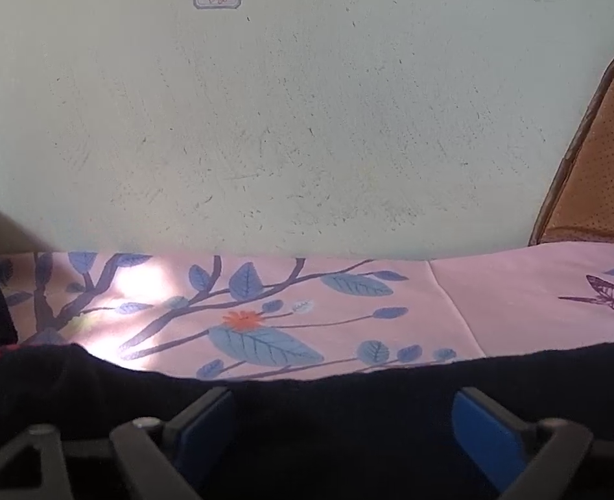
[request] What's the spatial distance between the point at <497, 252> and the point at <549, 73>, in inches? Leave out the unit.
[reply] 6.8
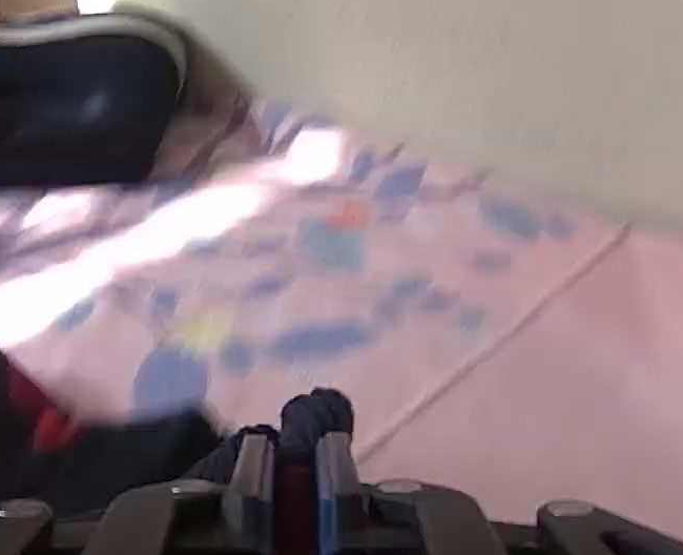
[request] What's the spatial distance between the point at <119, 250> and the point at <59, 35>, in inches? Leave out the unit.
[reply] 10.2
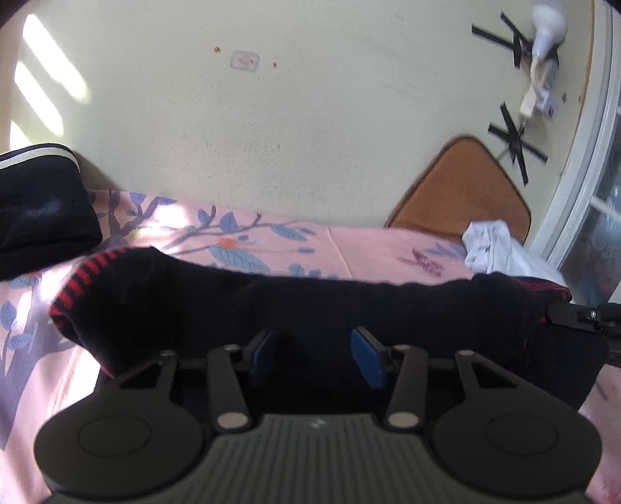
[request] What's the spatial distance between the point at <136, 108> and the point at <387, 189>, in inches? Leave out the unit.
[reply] 15.9
